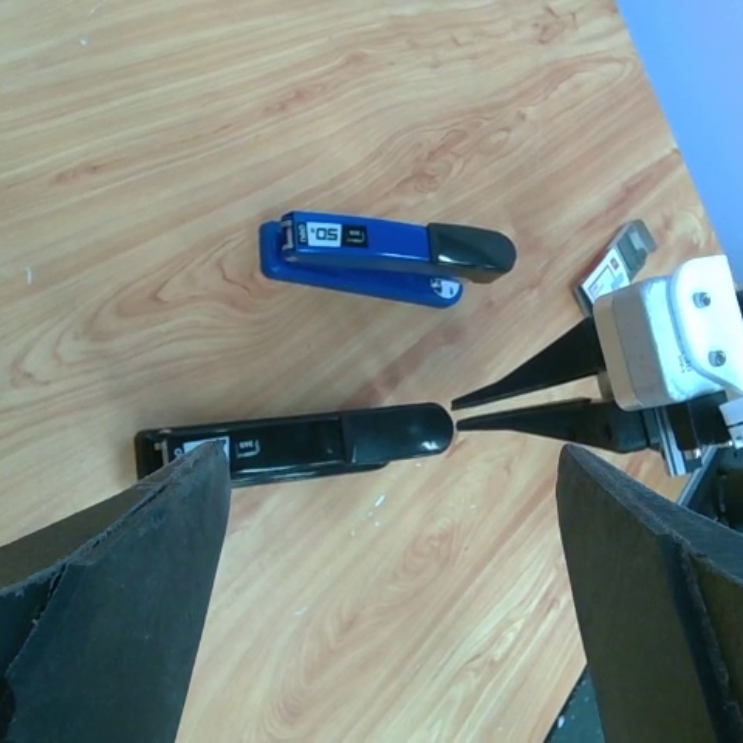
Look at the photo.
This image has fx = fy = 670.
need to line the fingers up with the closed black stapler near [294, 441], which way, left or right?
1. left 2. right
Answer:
1.
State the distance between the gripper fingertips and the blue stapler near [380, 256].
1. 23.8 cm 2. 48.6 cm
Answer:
1.
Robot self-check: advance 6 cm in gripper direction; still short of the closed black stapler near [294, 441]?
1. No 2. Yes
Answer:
2.
